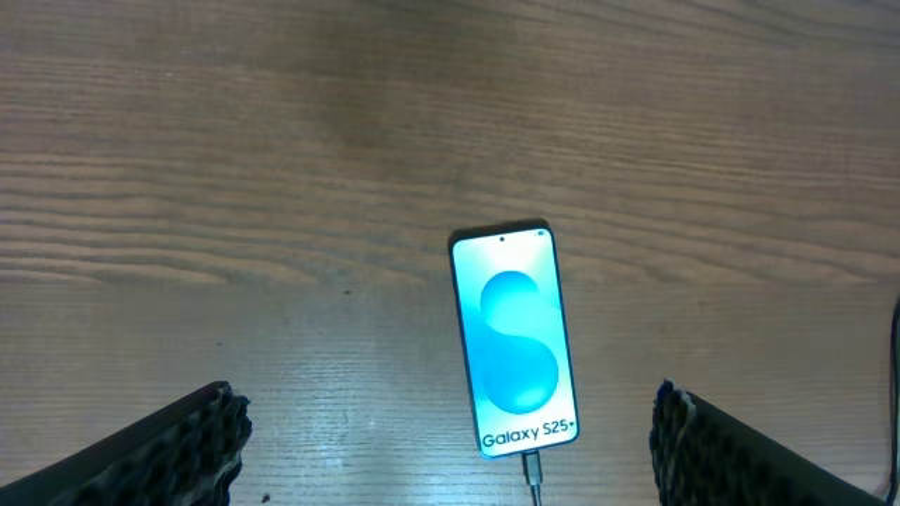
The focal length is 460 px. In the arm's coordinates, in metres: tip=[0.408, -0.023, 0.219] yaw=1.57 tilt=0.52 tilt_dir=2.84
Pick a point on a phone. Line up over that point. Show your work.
Phone: at (511, 311)
Where the gripper would land: (397, 312)
Error right in the picture ≈ 0.078 m
Error up in the picture ≈ 0.002 m
Picture right, in the arm's axes = (cos(yaw), sin(yaw)) = (cos(1.57), sin(1.57)) = (0.001, 1.000)
Picture up, in the arm's axes = (-sin(yaw), cos(yaw)) = (-1.000, 0.001)
Move = error right × picture right + error up × picture up = 0.078 × (0.001, 1.000) + 0.002 × (-1.000, 0.001) = (-0.002, 0.078) m
New position = tip + move = (0.408, -0.023) + (-0.002, 0.078) = (0.406, 0.055) m
Distance to move = √((-0.002)² + 0.078²) = 0.078 m
Lined up already (within 0.02 m)? 0.078 ≥ 0.02, so no
